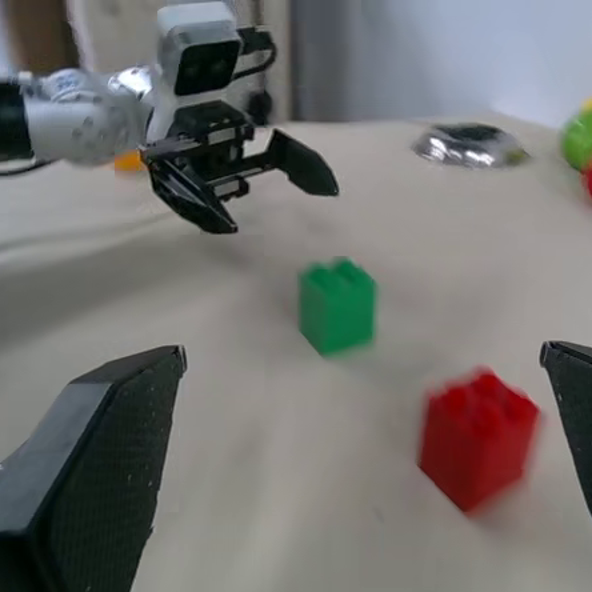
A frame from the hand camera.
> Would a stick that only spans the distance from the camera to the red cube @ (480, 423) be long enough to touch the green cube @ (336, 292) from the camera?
no
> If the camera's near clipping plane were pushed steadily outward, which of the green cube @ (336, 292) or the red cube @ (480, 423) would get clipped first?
the red cube
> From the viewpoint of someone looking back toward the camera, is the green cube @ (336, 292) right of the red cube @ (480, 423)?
yes
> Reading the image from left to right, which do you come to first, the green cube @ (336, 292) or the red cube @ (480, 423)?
the green cube
